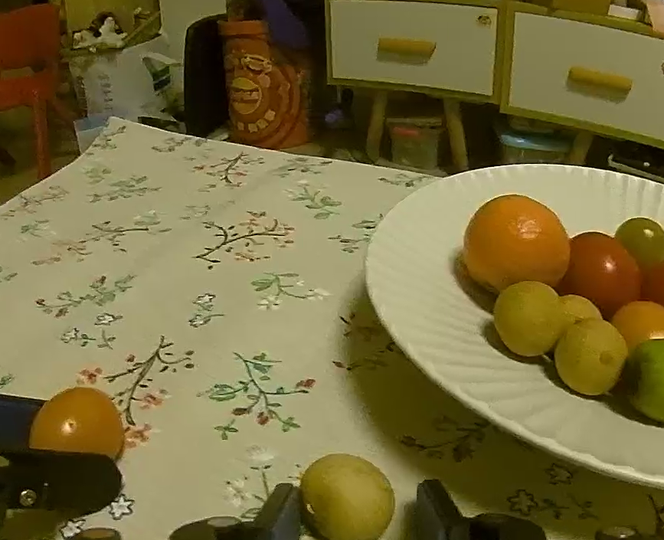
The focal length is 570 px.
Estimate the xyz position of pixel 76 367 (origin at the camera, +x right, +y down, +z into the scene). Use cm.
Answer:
(-10.8, 3.7, 22.0)

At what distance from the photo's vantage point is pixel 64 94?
1520 mm

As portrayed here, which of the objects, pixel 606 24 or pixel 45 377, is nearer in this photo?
pixel 45 377

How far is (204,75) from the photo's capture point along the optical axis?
54.02 inches

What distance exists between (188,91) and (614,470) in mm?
1388

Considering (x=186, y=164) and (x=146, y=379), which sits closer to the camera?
(x=146, y=379)

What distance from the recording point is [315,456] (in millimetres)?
177

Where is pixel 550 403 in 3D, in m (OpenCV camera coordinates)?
(0.066, 0.039, 0.161)

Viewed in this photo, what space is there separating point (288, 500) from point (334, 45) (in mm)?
1180

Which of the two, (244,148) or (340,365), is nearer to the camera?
(340,365)

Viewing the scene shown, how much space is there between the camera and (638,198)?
262mm

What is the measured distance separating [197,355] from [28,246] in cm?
17.6

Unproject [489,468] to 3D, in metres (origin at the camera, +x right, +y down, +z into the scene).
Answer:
(0.049, 0.060, 0.164)

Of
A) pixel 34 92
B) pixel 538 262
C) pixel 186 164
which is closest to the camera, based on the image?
pixel 538 262

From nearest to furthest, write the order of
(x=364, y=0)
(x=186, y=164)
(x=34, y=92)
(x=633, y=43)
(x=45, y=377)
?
(x=45, y=377) < (x=186, y=164) < (x=633, y=43) < (x=364, y=0) < (x=34, y=92)

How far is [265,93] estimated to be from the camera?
4.453 feet

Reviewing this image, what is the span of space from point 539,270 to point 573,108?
0.943 meters

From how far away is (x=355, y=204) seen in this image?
33.1cm

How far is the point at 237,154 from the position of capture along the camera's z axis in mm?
409

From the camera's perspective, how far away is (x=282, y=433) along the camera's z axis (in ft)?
0.609

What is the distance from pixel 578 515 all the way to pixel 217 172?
318 millimetres

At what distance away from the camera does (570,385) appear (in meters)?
0.172

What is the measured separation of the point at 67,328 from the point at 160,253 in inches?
2.68
